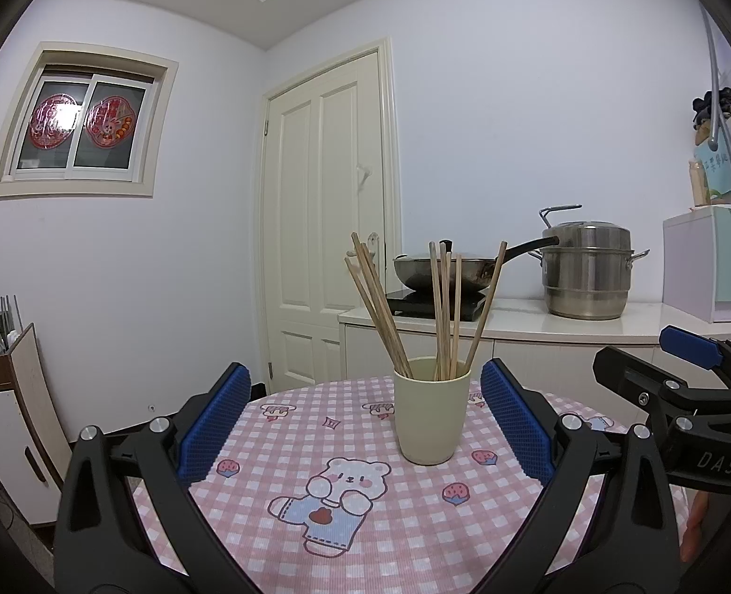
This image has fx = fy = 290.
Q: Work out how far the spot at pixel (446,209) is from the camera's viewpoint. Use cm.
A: 105.2 centimetres.
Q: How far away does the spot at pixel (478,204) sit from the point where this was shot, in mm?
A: 983 millimetres.
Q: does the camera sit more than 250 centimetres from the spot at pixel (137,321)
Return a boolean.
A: False
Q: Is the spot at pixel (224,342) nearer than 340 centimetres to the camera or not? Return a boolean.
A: True
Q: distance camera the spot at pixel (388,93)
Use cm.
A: 108.6 centimetres.
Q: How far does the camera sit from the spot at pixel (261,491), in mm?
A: 221 millimetres.
